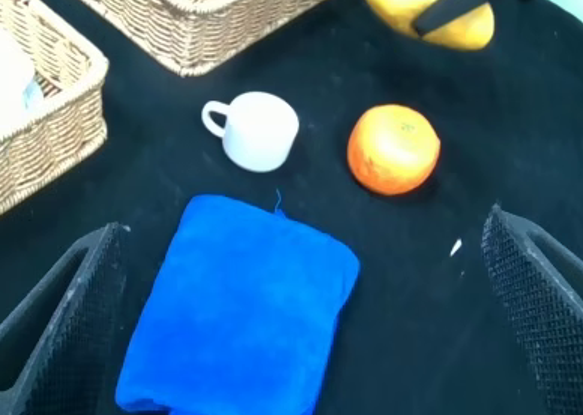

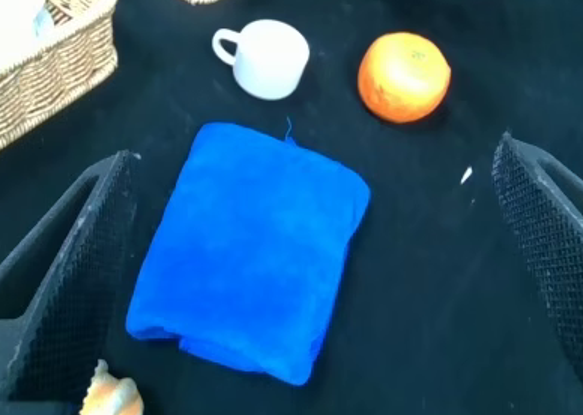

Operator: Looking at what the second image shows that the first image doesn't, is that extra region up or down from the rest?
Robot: down
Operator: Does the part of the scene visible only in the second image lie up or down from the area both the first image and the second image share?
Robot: down
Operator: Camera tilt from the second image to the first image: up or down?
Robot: up
